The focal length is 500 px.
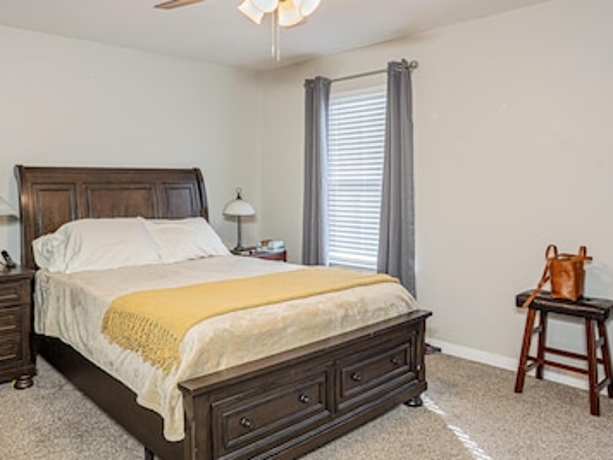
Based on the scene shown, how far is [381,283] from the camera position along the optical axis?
322cm

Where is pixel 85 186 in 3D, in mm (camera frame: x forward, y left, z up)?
(3999, 1854, 361)

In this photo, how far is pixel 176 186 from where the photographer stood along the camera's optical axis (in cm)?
461

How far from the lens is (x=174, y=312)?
233 centimetres

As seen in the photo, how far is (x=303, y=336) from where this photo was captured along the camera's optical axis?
8.56 feet

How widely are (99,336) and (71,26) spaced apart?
246cm

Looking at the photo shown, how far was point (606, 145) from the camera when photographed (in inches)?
135

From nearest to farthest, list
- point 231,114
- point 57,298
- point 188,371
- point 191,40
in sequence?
point 188,371, point 57,298, point 191,40, point 231,114

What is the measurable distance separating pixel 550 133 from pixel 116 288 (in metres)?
3.07

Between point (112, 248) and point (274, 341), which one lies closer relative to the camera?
point (274, 341)

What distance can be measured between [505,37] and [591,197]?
50.4 inches

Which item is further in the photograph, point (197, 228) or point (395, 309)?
point (197, 228)

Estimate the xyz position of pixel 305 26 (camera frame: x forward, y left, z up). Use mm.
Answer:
(3886, 15, 1617)

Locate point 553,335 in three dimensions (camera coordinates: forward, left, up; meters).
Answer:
(3.79, -1.69, -0.71)

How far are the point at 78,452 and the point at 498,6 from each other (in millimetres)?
3832

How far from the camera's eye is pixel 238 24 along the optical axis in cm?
374

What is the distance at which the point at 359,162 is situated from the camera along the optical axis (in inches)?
185

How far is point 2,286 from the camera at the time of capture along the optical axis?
10.5ft

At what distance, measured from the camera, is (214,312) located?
2.31m

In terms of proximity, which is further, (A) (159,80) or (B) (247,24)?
(A) (159,80)

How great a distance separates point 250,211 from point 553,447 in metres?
3.07

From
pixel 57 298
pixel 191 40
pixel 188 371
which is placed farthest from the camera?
pixel 191 40

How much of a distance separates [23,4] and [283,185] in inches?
117
